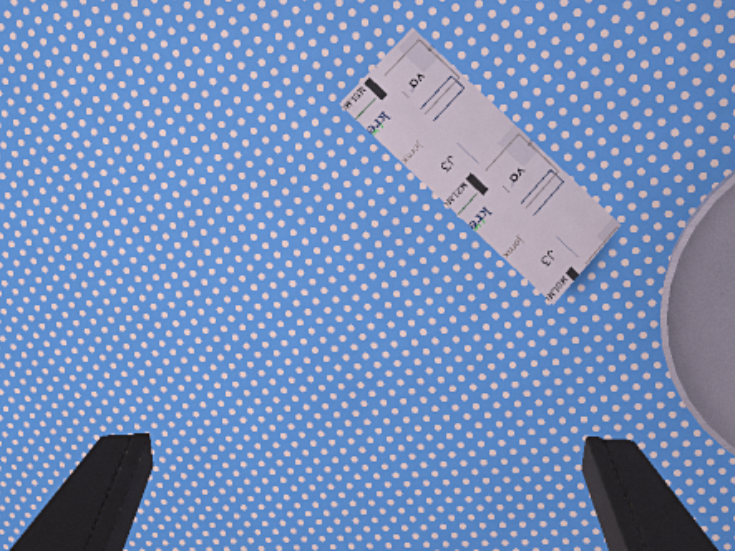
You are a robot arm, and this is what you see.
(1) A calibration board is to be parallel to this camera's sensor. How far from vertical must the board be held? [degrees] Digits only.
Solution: 69
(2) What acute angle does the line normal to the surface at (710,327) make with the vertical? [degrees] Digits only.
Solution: 43
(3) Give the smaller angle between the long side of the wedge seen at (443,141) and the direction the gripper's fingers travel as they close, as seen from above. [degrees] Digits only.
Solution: 41
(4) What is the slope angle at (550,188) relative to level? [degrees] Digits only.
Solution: 29
